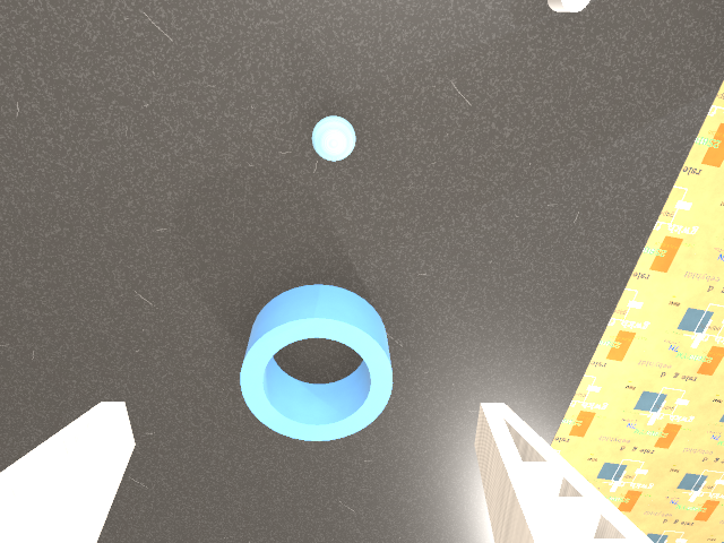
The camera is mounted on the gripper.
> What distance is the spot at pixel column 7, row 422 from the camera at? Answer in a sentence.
The distance between the lens and the spot at pixel column 7, row 422 is 444 mm.
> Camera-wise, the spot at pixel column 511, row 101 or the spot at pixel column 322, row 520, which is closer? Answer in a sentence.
For the spot at pixel column 511, row 101 versus the spot at pixel column 322, row 520, closer to the camera is the spot at pixel column 511, row 101.
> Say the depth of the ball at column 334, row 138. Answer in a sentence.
The ball at column 334, row 138 has a depth from the camera of 327 mm.
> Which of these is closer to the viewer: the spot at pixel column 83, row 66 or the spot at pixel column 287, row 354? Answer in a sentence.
Looking at the spot at pixel column 83, row 66 and the spot at pixel column 287, row 354, what sits nearer the lens is the spot at pixel column 83, row 66.
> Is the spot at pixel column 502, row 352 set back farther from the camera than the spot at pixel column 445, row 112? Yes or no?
yes
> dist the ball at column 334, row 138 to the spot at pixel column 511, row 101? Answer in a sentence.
The estimated distance from the spot at pixel column 511, row 101 to the ball at column 334, row 138 is 119 mm.
